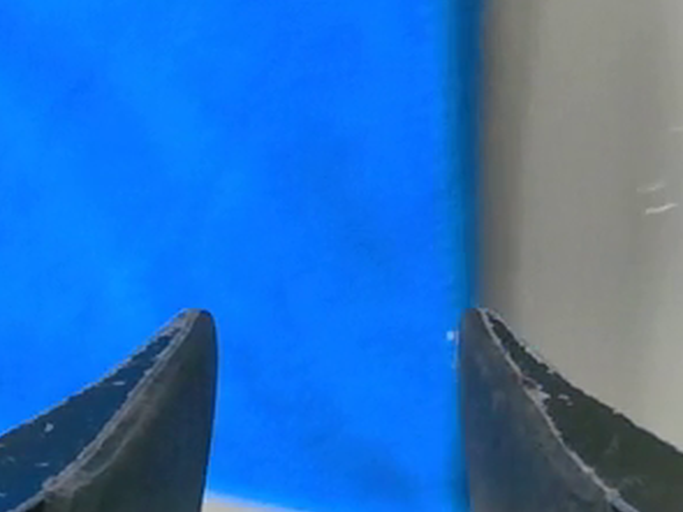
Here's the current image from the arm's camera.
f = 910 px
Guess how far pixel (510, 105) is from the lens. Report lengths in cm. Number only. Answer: 21.6
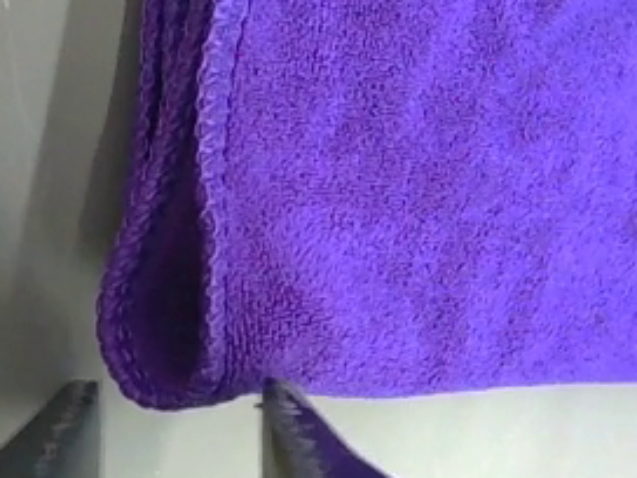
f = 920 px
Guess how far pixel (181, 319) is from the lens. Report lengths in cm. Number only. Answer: 14.3
